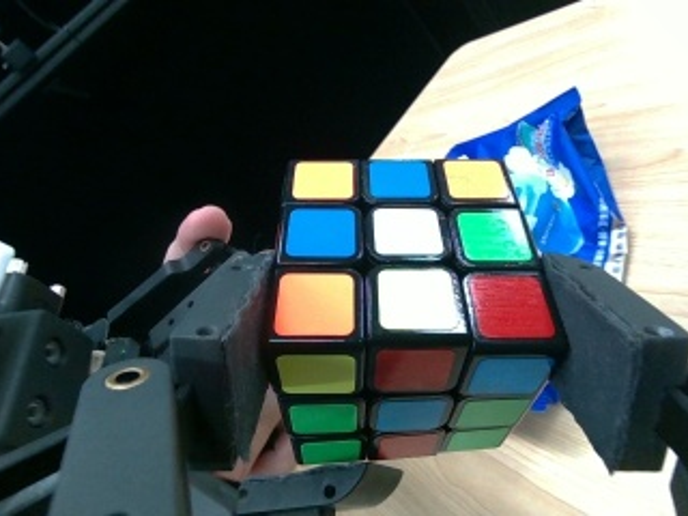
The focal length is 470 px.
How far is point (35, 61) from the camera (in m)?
0.890
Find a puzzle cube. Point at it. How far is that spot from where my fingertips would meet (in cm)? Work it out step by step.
Where the fingertips would meet: at (405, 285), depth ~ 11.2 cm
Puzzle cube: at (411, 312), depth ~ 8.4 cm
Ahead = object depth - fingertip depth = 8.4 - 11.2 = -2.8 cm
Right of the fingertips ~ -0.1 cm
Down from the fingertips ~ 0.3 cm
Straight-line distance = sqrt(ahead**2 + right**2 + down**2) = sqrt((-2.8)**2 + (-0.1)**2 + 0.3**2) = 2.8 cm
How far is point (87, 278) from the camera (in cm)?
97.9
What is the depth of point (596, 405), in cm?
7.6
